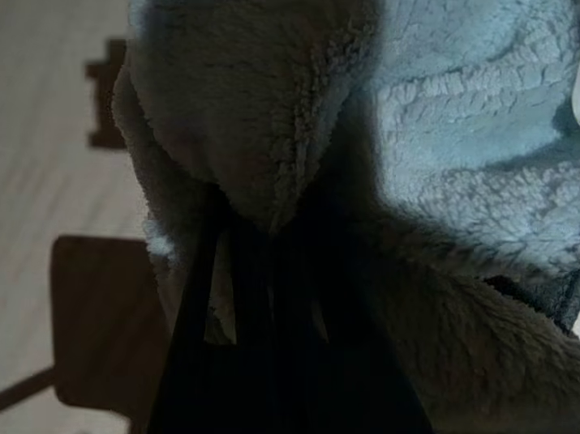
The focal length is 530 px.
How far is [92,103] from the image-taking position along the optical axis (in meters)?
0.141

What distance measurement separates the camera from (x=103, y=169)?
143 mm

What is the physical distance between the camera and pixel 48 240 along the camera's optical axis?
14.6 cm

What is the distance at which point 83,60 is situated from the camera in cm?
14.0

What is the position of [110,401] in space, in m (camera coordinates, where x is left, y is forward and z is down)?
(0.053, 0.151, 0.055)

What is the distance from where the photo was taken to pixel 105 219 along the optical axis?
144 mm

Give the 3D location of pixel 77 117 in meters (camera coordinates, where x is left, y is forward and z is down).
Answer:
(0.060, 0.141, -0.028)

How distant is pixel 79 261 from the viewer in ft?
0.479

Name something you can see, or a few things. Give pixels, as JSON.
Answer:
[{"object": "cloth", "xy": [450, 112]}]

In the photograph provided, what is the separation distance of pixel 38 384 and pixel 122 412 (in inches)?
1.07

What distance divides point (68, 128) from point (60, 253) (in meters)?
0.036

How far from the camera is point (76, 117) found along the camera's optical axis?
0.141 m

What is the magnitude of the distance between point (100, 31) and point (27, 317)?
0.086 meters

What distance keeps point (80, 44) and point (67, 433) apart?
116mm

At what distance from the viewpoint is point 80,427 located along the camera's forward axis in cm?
15.3
